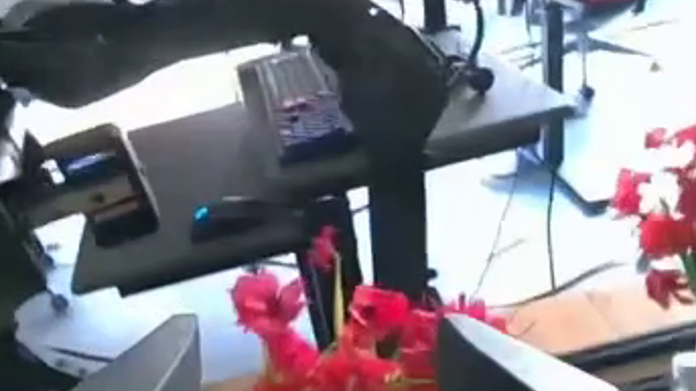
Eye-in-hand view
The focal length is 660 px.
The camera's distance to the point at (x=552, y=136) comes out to 283.7 centimeters.
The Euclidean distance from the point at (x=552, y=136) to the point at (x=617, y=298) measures 211.3 centimeters.
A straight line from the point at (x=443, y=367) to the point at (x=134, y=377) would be 4.9 centimeters long.
